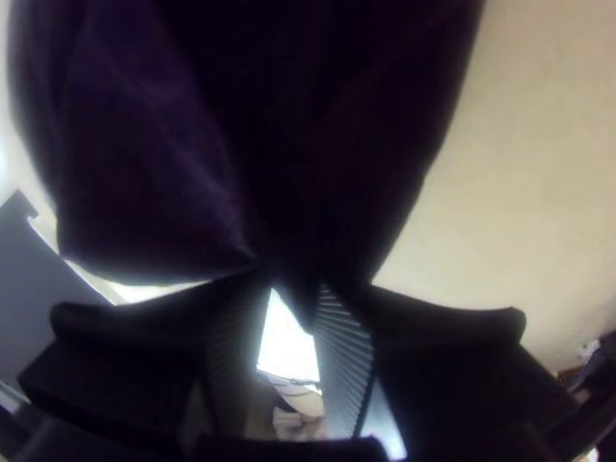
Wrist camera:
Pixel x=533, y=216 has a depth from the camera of 126 mm.
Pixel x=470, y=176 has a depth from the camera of 125 mm.
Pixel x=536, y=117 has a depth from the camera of 90 mm.
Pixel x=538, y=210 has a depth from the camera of 122 mm.
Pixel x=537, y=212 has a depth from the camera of 124 mm.
